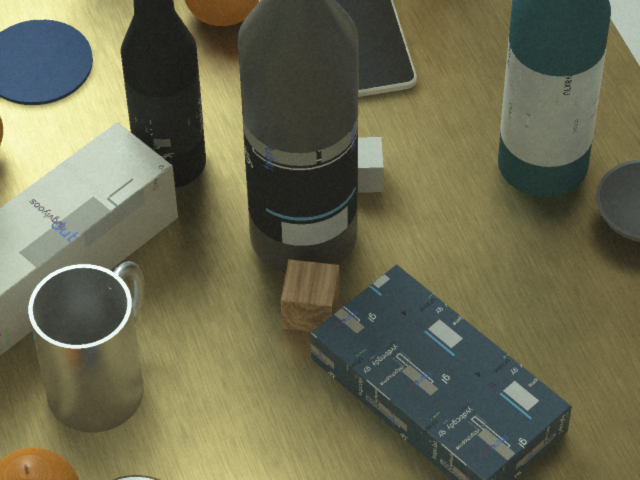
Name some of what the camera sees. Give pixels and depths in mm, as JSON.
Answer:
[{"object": "box", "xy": [439, 381], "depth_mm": 1573}, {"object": "mug", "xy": [97, 369], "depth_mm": 1527}]

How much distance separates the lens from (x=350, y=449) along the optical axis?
5.188ft

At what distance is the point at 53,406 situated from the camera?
62.50 inches

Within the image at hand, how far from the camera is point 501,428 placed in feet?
5.08

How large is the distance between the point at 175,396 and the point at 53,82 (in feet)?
1.12

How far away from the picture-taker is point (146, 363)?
5.349 feet

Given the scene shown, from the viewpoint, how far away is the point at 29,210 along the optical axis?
1635 mm

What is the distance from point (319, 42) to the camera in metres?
1.49

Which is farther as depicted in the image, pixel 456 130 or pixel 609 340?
pixel 456 130

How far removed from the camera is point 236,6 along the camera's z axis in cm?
180.4

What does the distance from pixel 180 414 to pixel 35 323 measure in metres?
0.15

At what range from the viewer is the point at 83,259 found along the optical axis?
164.4 cm

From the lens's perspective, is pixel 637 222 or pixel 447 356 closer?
pixel 447 356

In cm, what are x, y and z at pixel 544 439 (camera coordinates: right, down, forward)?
(16.8, 14.9, 156.0)

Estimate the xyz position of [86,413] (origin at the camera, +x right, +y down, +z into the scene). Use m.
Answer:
(-0.176, 0.130, 1.571)

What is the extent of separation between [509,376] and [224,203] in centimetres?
29.9

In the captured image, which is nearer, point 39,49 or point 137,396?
point 137,396

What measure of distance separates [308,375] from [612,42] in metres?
0.44
